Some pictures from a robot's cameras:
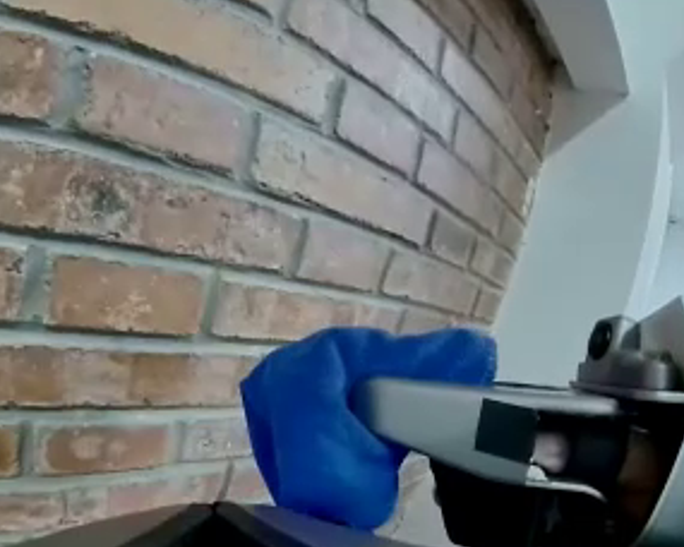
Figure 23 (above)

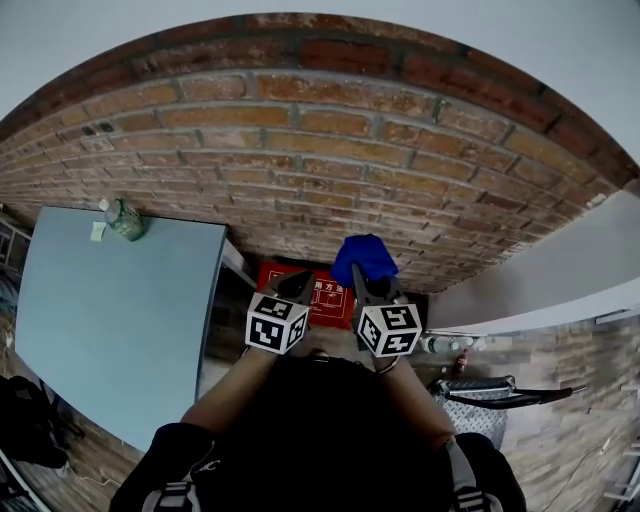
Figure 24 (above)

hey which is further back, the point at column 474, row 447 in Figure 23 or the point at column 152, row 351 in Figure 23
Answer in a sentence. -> Looking at the point at column 474, row 447 in Figure 23 and the point at column 152, row 351 in Figure 23, the one further back is the point at column 152, row 351 in Figure 23.
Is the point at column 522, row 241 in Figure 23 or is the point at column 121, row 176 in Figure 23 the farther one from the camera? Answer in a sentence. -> Comparing the point at column 121, row 176 in Figure 23 and the point at column 522, row 241 in Figure 23, the more distant object is the point at column 522, row 241 in Figure 23.
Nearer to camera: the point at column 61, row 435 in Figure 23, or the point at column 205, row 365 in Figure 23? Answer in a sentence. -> Comparing the point at column 61, row 435 in Figure 23 with the point at column 205, row 365 in Figure 23, the nearer to the camera is the point at column 61, row 435 in Figure 23.
